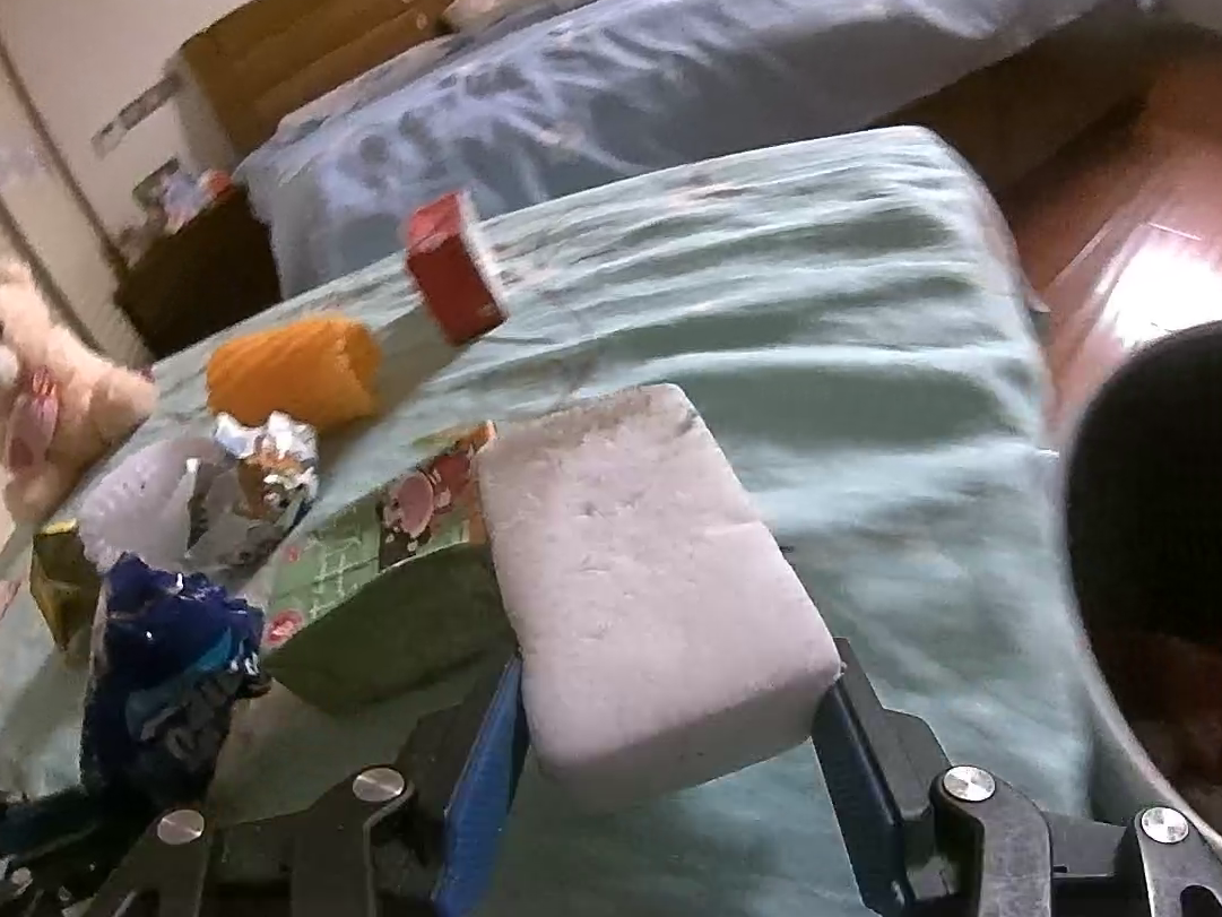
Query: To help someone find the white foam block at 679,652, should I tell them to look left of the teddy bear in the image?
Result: no
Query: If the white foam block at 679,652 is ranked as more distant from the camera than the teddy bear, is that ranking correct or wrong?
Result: wrong
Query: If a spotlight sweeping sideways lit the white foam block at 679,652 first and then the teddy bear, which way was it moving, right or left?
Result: left
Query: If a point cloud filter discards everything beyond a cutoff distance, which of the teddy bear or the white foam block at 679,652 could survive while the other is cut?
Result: the white foam block
